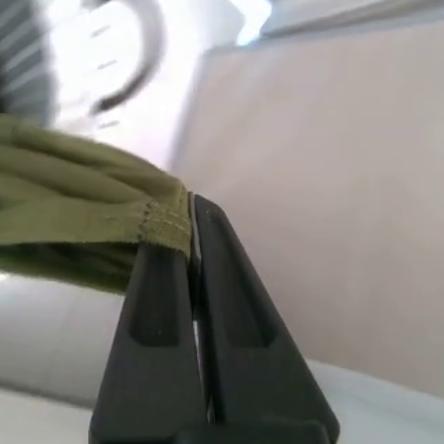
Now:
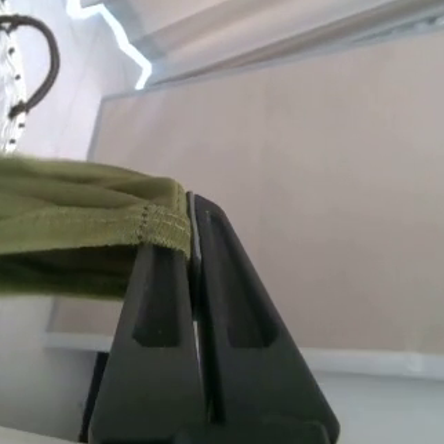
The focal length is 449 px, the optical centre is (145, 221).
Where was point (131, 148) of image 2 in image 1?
[230, 117]
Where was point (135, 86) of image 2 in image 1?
[237, 41]
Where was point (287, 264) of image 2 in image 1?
[403, 282]
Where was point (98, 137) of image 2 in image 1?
[194, 99]
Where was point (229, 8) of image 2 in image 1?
out of view
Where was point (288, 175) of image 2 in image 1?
[419, 173]
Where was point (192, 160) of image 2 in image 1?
[300, 140]
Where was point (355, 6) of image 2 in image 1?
out of view
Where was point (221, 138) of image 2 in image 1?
[338, 116]
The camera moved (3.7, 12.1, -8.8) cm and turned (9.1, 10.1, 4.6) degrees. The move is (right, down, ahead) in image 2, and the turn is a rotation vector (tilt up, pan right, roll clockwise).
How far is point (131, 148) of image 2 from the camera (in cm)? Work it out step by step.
In image 1: (230, 117)
Lens distortion: small
Corrected for the turn = (230, 117) rotated by (-9.1, -10.1, -4.6) degrees = (143, 188)
Disparity in y = 188 − 148 = 40 px
Pixels from centre = 188 − 221 = -33 px
Depth = (focal length × move down − pixels from centre × move ahead) ÷ disparity = (449 × 12.1 − (-33) × (-8.8)) ÷ 40 = (5432.9 − 290.4) ÷ 40 = 5142.5 ÷ 40 = 128.6 cm
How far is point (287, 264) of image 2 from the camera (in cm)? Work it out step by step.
In image 1: (403, 282)
Lens distortion: small
Corrected for the turn = (403, 282) rotated by (-9.1, -10.1, -4.6) degrees = (319, 332)
Disparity in y = 332 − 264 = 68 px
Pixels from centre = 332 − 221 = 111 px
Depth = (focal length × move down − pixels from centre × move ahead) ÷ disparity = (449 × 12.1 − 111 × (-8.8)) ÷ 68 = (5432.9 − (-976.8)) ÷ 68 = 6409.7 ÷ 68 = 94.3 cm
